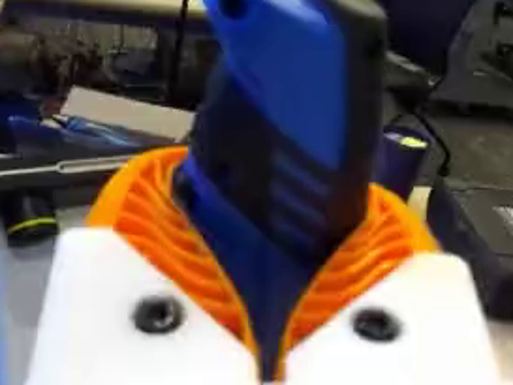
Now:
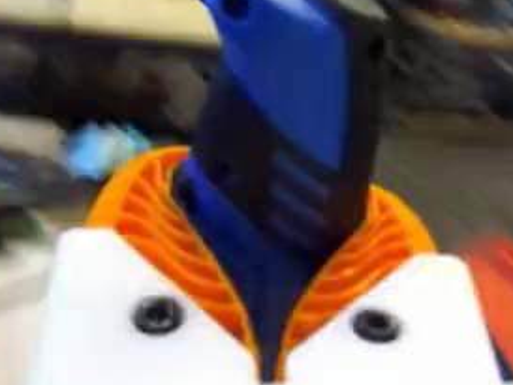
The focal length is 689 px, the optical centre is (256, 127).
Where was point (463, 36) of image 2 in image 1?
out of view
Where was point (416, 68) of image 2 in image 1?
out of view
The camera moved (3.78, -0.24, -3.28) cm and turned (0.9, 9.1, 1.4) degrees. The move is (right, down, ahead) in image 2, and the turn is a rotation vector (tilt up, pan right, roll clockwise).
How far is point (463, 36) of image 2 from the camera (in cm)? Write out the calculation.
Match in image 1: out of view, so can't triangulate
Depth by eye ≈ 447.4 cm
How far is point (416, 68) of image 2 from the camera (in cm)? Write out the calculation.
Match in image 1: out of view, so can't triangulate
Depth by eye ≈ 521.1 cm
